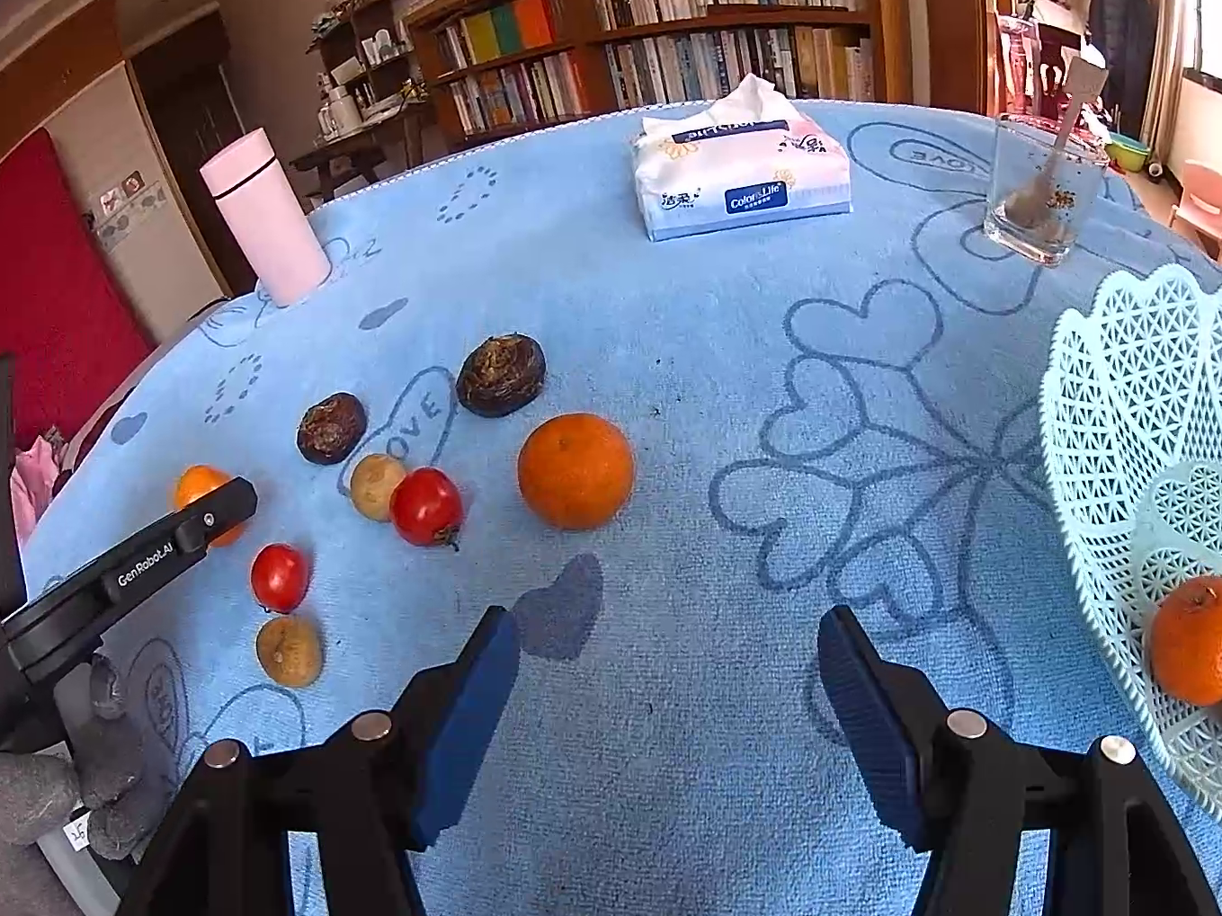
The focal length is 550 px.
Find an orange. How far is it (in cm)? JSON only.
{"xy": [577, 460], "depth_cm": 17.3}
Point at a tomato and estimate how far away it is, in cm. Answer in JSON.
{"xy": [427, 513], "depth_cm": 18.4}
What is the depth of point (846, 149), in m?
0.354
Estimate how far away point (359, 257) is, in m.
0.406
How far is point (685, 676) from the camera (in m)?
0.151
